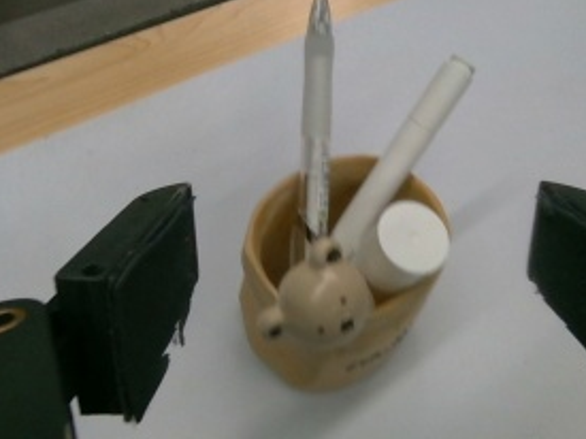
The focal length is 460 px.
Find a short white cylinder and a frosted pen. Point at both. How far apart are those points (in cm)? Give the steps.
Short white cylinder: pixel (405, 244), depth ≈ 14.7 cm
Frosted pen: pixel (450, 82), depth ≈ 16.6 cm
Gap in the image plane ≈ 5.9 cm
Depth gap = 16.6 - 14.7 = 1.9 cm
Total distance = √(gap in the image plane² + depth gap²) = √(5.9² + 1.9²) = 6.2 cm
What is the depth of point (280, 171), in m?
0.283
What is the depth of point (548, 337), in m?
0.230
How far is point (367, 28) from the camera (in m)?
0.365
